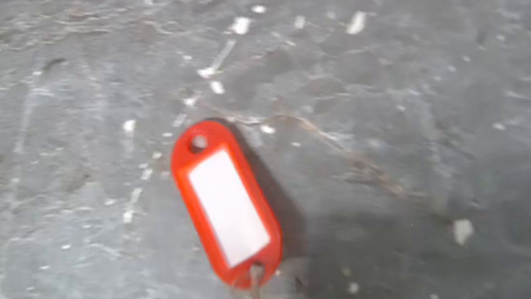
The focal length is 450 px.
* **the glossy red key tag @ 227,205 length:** 4.3 cm
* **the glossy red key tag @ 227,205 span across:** 2.1 cm
